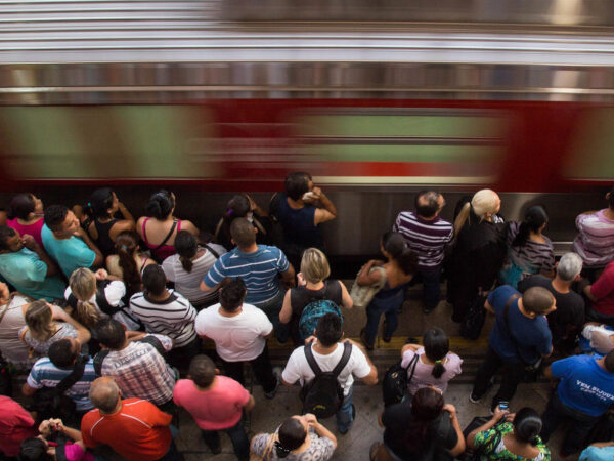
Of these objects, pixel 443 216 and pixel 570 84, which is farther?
pixel 443 216

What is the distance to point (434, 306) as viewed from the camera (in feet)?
17.7

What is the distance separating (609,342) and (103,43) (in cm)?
394

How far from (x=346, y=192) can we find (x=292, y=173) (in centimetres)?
62

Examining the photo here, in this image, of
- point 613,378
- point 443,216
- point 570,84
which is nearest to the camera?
point 613,378

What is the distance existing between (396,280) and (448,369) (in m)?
0.80

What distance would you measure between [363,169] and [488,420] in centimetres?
207

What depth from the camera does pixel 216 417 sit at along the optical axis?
391 cm

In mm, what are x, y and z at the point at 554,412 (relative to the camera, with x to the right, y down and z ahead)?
(1710, 1254, 4111)

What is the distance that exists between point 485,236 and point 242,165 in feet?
6.43

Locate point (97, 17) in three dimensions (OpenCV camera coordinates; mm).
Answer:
(-1475, -1510, 4432)

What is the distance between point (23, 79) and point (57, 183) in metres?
1.04

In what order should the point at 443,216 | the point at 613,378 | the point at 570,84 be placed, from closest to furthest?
the point at 613,378, the point at 570,84, the point at 443,216

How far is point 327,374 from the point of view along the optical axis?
3.78 meters

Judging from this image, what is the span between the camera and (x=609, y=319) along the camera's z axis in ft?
14.9

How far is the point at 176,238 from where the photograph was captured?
4.20m

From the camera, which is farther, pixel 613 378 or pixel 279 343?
pixel 279 343

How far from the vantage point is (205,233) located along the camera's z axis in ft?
16.6

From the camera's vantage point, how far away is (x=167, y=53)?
14.0ft

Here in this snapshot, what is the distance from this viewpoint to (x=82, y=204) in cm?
529

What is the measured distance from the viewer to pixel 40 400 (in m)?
4.07

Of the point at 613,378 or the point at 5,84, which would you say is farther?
the point at 5,84

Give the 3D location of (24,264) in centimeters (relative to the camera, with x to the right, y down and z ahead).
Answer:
(-193, 23, 434)
